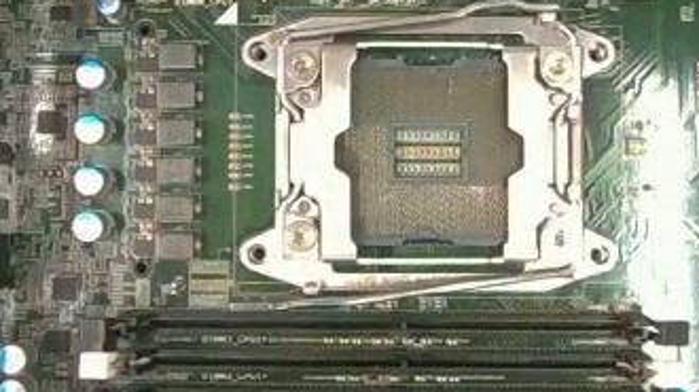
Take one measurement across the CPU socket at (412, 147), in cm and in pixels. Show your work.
Real span ≈ 8.4 cm
Edge pixels: (277, 149), (582, 146)
Apparent span = √((582 - 277)² + (149 - 146)²) = 305 px
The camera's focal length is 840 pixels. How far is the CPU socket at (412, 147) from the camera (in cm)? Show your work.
Depth = focal length × real span / apparent span = 840 × 8.4 / 305 = 23.1 cm
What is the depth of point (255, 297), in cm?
23.1
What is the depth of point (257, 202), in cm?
23.3
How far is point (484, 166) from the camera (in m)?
0.23
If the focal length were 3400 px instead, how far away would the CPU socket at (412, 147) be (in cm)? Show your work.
Depth = focal length × real span / apparent span = 3400 × 8.4 / 305 = 93.6 cm
